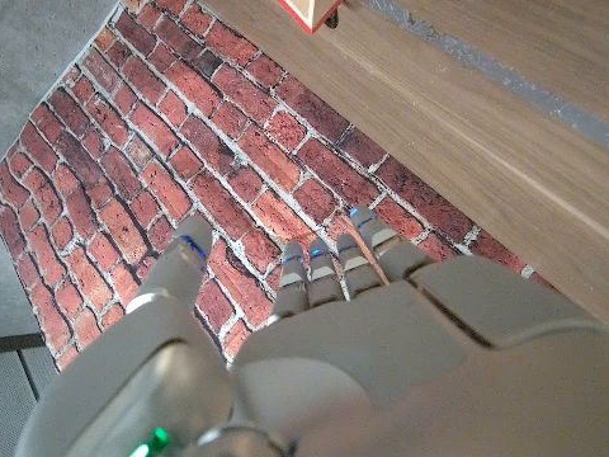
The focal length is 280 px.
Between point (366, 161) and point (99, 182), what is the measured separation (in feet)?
2.150

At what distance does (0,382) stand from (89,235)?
2.914 feet

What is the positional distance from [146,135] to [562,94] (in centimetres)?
76.9

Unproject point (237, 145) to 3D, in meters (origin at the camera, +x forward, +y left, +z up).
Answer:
(0.632, 0.152, 0.171)

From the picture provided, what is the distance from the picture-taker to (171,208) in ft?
2.040

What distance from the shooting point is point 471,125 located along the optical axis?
0.342 metres

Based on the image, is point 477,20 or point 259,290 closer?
point 477,20

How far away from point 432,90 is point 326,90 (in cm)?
25.4

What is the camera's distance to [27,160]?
754 millimetres

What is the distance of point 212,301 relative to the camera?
552mm

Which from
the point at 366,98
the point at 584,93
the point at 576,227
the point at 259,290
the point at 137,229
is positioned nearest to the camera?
the point at 584,93

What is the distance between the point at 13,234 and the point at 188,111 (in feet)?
1.876

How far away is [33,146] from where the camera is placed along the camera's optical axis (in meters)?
0.761

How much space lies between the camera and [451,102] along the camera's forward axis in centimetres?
33.7

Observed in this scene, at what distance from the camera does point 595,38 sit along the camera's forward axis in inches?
8.05

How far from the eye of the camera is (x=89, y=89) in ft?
2.509

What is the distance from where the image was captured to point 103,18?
29.97 inches

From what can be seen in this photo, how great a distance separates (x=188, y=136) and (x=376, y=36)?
0.487 metres

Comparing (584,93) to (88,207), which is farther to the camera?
(88,207)

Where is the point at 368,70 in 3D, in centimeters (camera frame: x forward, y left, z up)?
(41.0, -8.7, 20.3)

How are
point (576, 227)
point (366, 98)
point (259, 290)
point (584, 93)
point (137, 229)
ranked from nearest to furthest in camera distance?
point (584, 93) → point (576, 227) → point (366, 98) → point (259, 290) → point (137, 229)

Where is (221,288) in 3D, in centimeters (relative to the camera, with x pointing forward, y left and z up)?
(55.5, 16.8, -11.1)

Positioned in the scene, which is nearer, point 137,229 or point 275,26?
point 275,26
